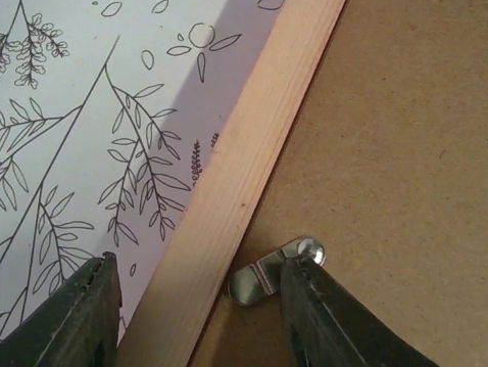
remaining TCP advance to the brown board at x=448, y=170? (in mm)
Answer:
~21 millimeters
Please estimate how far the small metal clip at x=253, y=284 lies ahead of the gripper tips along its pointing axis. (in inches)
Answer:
~0.2 inches
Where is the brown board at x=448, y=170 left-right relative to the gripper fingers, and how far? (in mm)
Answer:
right 61 millimeters
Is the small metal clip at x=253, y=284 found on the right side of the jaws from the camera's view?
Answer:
yep
